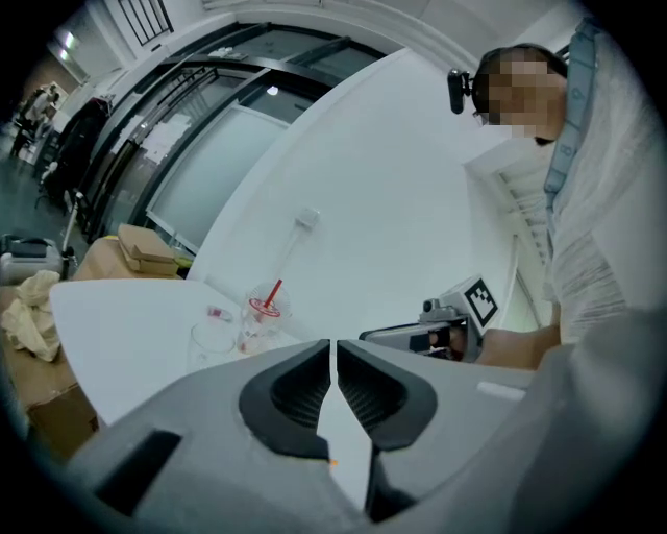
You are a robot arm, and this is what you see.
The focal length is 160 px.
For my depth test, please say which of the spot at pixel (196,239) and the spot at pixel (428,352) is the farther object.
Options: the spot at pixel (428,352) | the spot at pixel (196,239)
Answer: the spot at pixel (196,239)
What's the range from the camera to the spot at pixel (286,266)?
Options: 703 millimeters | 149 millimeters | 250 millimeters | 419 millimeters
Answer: 703 millimeters
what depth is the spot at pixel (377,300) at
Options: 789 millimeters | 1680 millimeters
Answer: 789 millimeters
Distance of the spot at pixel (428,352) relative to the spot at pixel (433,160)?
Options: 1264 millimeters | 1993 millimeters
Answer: 1264 millimeters
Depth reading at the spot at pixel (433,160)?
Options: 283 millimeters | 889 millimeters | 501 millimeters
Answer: 889 millimeters
